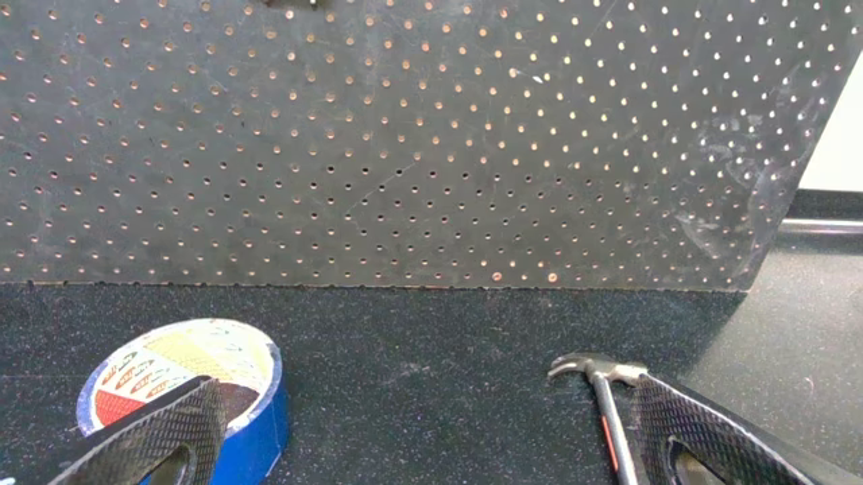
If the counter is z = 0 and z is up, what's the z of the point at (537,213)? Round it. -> About 7 centimetres.
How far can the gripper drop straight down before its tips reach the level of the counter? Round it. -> About 15 centimetres.
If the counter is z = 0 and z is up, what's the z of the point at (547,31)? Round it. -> About 21 centimetres.
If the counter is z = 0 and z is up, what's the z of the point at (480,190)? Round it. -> About 9 centimetres.
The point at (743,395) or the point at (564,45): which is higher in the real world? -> The point at (564,45).
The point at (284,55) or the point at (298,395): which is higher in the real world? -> The point at (284,55).
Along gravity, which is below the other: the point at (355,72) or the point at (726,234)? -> The point at (726,234).
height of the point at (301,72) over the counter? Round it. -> About 17 centimetres.
